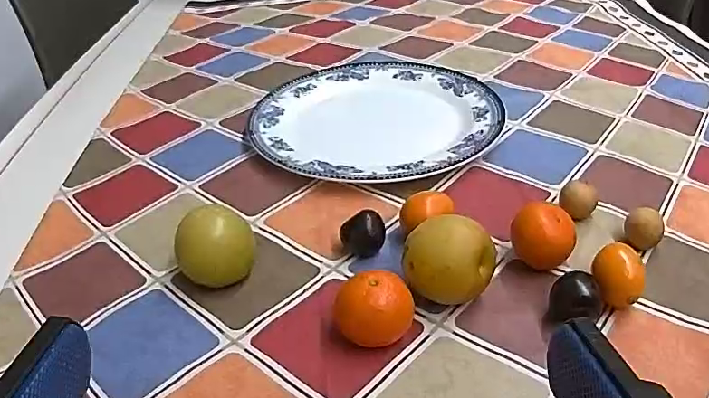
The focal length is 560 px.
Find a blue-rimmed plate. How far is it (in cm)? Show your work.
Pixel: (272, 129)
Endpoints: (246, 128), (506, 117)
Apparent size = sqrt((506 - 246)**2 + (128 - 117)**2) = 260 px
Physical size ~ 21.9 cm
Distance = focal length * physical size / apparent size = 560 * 21.9 / 260 = 47.2 cm
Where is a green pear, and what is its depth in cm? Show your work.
Pixel: (215, 244)
Endpoints: (211, 289), (219, 203)
Apparent size = sqrt((219 - 211)**2 + (289 - 203)**2) = 86 px
Physical size ~ 5.0 cm
Distance = focal length * physical size / apparent size = 560 * 5.0 / 86 = 32.6 cm
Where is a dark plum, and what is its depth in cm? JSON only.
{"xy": [362, 231], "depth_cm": 32.8}
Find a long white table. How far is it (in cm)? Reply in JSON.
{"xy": [163, 3], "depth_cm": 98.6}
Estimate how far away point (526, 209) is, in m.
0.308
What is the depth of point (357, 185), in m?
0.406
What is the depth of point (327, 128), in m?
0.479
